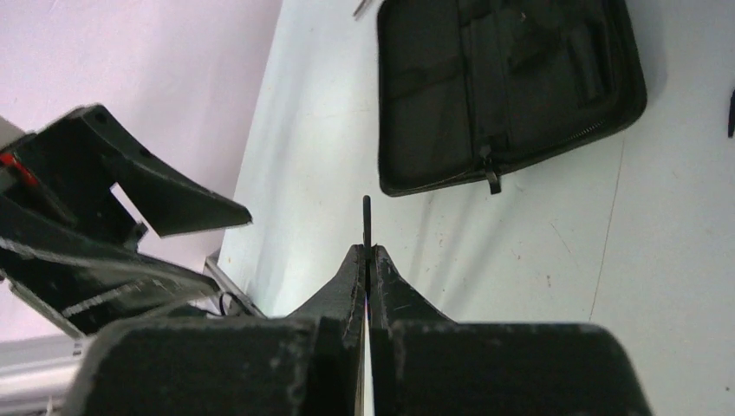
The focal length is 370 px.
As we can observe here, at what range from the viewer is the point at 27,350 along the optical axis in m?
0.422

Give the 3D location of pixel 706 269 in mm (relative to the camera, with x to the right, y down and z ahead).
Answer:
(173, 31, 190)

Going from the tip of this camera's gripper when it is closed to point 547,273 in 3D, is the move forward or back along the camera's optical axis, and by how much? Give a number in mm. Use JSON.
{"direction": "forward", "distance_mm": 101}

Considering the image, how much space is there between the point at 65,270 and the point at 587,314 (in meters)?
0.302

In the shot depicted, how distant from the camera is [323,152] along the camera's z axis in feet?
1.676

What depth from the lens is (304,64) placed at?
1.989 ft

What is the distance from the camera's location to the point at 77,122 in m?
0.224

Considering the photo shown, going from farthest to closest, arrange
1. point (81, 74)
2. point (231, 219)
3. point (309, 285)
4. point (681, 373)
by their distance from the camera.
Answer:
1. point (81, 74)
2. point (309, 285)
3. point (231, 219)
4. point (681, 373)

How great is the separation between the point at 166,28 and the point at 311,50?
30.7 centimetres

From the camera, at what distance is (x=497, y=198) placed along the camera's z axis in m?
0.291

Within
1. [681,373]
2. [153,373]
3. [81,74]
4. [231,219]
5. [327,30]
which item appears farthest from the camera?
[81,74]

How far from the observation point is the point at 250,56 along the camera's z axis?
2.576ft

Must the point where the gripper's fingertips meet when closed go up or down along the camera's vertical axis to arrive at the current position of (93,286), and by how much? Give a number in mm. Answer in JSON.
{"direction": "down", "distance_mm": 26}

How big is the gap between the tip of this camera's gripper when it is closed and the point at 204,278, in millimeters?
112

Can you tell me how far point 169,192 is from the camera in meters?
0.250

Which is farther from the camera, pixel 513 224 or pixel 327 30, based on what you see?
pixel 327 30

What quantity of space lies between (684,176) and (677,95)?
0.048 meters

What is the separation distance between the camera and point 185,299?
0.697 feet

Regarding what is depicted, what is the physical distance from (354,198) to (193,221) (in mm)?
204

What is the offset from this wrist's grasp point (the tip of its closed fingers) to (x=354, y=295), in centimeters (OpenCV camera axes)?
(-0.3, 0.4, -5.8)

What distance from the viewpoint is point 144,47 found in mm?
669

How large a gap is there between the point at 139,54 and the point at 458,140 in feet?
2.117

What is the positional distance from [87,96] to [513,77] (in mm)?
698

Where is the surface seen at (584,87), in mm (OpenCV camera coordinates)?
(139, -79, 239)

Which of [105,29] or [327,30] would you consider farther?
[105,29]

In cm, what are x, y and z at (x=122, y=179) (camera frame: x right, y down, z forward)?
(-16.5, -2.0, 24.6)

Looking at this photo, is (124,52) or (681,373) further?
(124,52)
